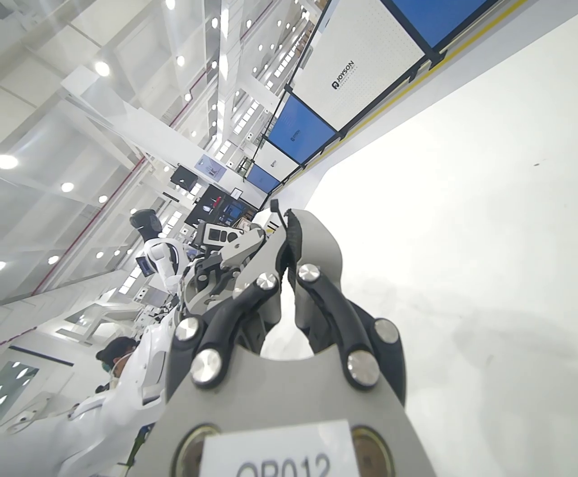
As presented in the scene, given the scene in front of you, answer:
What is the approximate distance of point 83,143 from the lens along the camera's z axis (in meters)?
3.968

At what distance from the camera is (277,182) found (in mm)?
4913

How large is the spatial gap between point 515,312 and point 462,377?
2.45 inches

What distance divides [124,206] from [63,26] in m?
3.496

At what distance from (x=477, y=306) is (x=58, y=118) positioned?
5.582 meters

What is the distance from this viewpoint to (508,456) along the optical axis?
11.6 centimetres

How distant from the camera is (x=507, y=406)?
0.127 m

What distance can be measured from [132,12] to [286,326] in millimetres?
5077

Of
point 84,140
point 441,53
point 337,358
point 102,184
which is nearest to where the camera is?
point 337,358

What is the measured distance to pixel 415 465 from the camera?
0.044 meters

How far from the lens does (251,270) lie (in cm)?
9.8

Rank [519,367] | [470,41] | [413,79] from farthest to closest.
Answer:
1. [413,79]
2. [470,41]
3. [519,367]

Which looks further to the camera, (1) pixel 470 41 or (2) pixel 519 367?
(1) pixel 470 41

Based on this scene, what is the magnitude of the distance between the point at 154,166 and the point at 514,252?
20.515 ft

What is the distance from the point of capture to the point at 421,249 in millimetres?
245

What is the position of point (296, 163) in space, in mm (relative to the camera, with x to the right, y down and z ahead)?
(109, -1286, 4135)

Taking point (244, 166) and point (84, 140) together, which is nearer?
point (84, 140)

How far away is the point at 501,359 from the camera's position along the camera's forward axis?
0.465ft

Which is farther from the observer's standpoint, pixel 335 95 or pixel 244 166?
pixel 244 166

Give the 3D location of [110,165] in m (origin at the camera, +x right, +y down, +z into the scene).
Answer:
(-4.268, -1.447, 4.717)

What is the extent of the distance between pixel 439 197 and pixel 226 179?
16.065 feet

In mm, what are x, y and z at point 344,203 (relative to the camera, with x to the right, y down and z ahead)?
(124, -56, 478)

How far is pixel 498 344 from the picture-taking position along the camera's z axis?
147 millimetres
